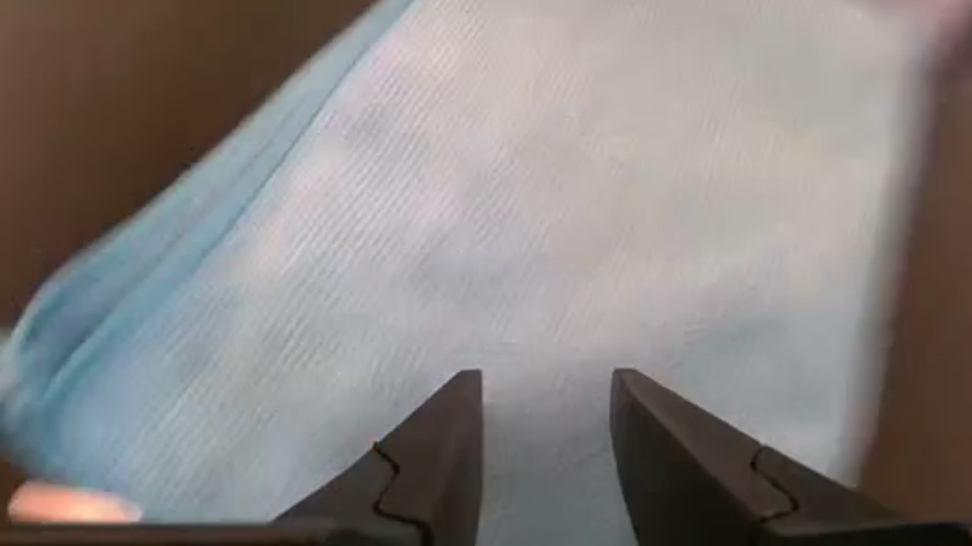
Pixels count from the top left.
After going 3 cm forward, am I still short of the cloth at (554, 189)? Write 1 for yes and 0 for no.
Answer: 1
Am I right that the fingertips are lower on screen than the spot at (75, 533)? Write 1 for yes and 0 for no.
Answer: 0
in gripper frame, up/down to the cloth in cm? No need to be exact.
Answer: up 3
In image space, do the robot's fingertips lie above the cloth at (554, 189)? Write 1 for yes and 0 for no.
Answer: 0
